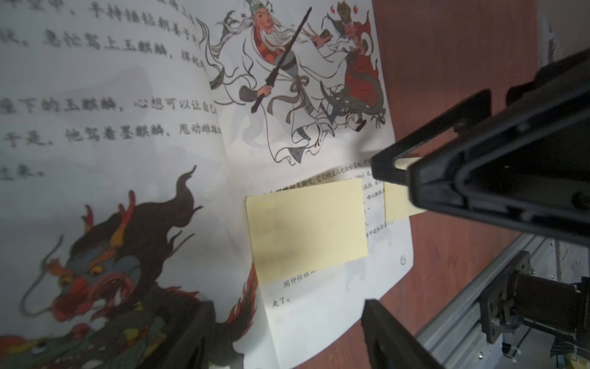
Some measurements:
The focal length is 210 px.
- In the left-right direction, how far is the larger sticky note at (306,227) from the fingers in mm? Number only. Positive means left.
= -10
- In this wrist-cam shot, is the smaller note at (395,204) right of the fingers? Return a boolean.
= true
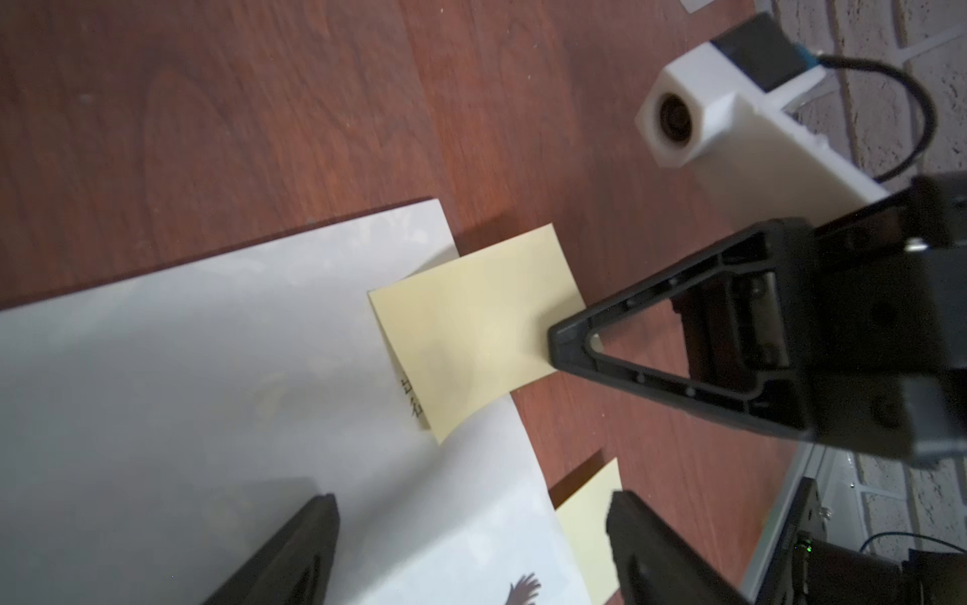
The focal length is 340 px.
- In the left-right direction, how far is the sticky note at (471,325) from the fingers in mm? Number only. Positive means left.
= 3
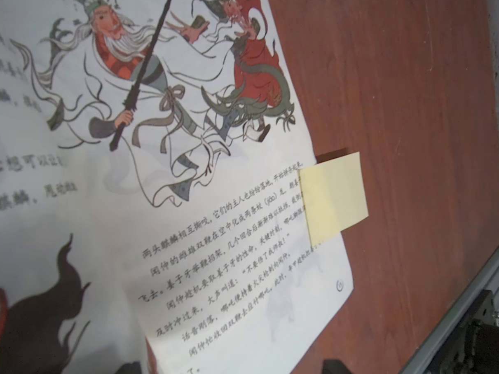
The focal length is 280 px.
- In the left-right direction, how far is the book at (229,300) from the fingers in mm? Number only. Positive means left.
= 4
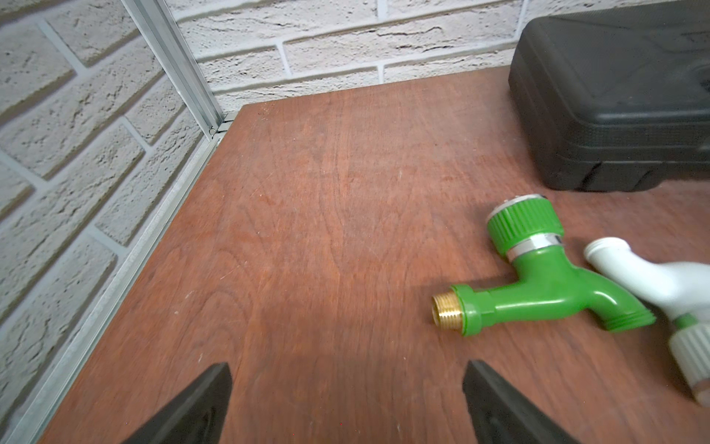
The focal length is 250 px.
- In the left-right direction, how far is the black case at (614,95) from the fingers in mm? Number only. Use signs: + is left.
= -179
